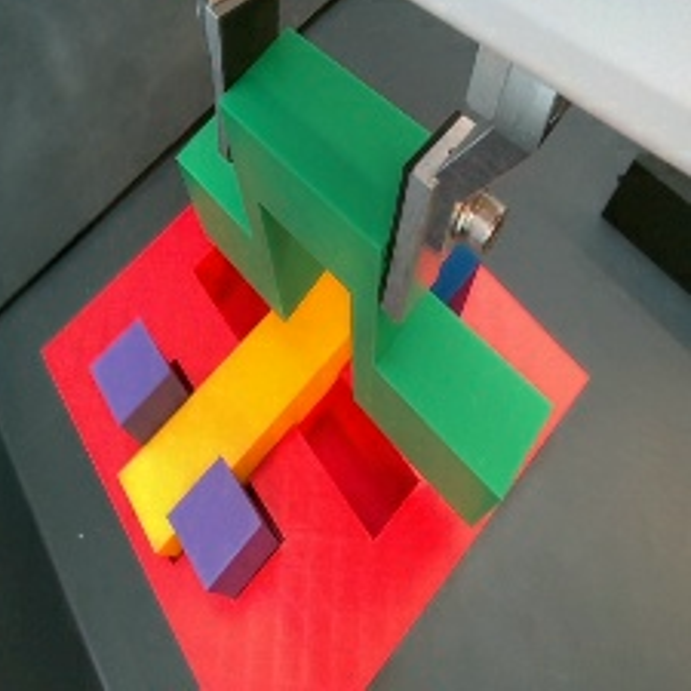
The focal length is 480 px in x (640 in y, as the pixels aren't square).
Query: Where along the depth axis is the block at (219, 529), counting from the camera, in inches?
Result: 7.9 inches
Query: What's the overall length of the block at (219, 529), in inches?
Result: 1.9 inches
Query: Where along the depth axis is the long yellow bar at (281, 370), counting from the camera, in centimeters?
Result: 25.0 centimeters
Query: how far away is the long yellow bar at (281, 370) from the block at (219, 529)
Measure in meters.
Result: 0.071 meters
